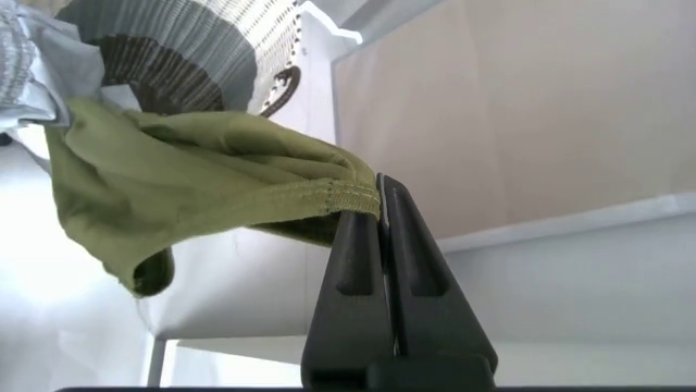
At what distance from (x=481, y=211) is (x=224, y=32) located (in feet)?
2.47

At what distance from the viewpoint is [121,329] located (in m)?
0.74

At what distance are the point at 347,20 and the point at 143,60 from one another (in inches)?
35.23

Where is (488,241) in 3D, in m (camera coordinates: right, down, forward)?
(0.370, 0.117, 0.910)

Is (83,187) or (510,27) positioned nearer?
(83,187)

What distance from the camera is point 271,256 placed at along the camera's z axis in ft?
3.35

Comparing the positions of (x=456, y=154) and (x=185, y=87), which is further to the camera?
(x=456, y=154)

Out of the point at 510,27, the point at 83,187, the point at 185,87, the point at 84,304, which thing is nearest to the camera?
the point at 83,187

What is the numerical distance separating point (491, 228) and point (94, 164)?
2.815 feet

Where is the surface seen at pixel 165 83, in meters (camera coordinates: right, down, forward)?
(-0.432, -0.270, 0.829)

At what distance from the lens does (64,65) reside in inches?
15.44

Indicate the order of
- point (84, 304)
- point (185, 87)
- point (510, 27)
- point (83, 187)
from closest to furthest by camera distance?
point (83, 187) → point (84, 304) → point (185, 87) → point (510, 27)

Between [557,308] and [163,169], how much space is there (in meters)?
0.92

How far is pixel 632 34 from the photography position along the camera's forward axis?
78.6 cm

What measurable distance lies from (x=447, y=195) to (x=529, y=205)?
218 mm

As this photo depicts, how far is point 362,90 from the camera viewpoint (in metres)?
1.29

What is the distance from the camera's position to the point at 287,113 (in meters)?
1.19

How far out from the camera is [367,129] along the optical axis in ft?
4.09

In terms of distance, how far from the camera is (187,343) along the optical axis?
0.69m

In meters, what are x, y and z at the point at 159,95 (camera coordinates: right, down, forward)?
(-0.456, -0.245, 0.843)

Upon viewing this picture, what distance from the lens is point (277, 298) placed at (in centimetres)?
100.4

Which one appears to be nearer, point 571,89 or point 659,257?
point 659,257

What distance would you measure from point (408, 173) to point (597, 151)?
49.2 cm
